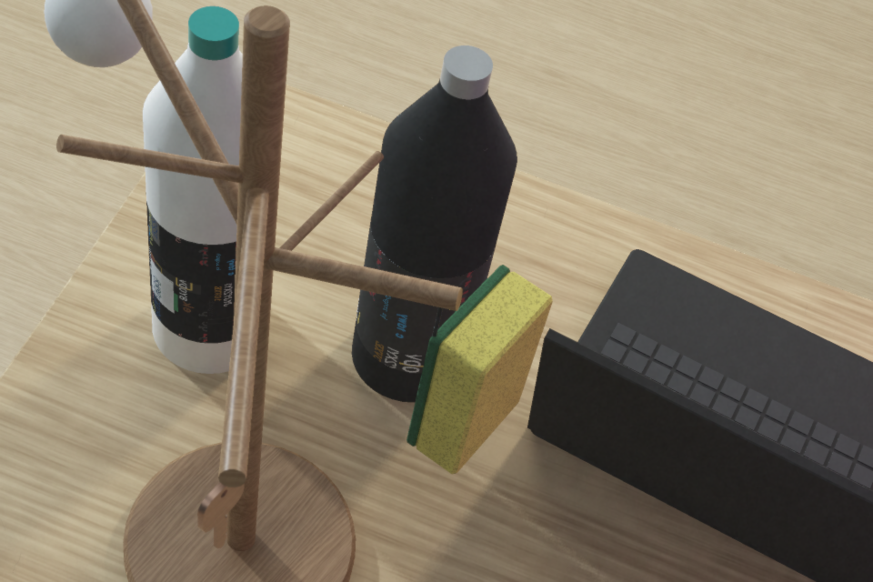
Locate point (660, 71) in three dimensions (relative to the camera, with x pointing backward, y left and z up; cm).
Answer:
(-252.8, -39.8, 39.0)

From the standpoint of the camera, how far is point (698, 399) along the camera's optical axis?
109.6 centimetres

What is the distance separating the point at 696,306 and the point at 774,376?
8.4 cm

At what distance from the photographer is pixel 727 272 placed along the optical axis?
3.918 feet

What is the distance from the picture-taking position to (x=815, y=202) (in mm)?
2384

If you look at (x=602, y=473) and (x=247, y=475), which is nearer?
(x=247, y=475)

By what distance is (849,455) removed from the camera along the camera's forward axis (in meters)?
1.08

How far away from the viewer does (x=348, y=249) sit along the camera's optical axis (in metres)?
1.16

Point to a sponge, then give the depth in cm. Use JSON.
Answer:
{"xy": [477, 368], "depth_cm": 72.3}

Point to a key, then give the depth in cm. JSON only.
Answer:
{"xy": [217, 511], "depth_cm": 56.2}

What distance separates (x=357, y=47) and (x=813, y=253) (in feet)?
2.77

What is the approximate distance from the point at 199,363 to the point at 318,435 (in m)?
0.10

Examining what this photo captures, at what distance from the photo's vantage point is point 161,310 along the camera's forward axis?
102.7cm

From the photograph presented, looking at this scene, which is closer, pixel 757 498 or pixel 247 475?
pixel 247 475

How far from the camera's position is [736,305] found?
3.801 ft

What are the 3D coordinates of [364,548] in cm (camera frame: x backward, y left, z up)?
(-99.7, 5.1, -18.1)

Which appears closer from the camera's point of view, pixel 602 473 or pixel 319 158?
pixel 602 473

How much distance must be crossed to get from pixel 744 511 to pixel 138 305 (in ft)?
1.57

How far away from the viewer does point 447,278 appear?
954 mm
